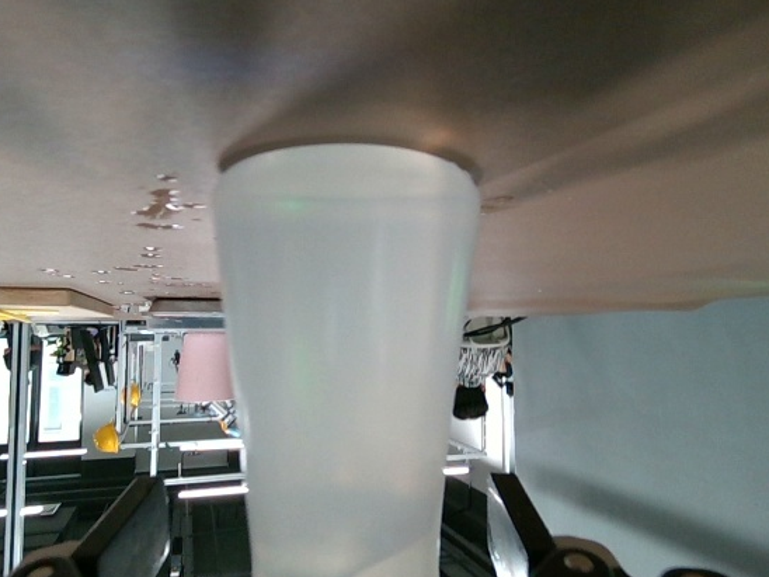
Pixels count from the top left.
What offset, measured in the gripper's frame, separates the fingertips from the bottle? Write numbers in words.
One centimetre to the right, four centimetres up and three centimetres back
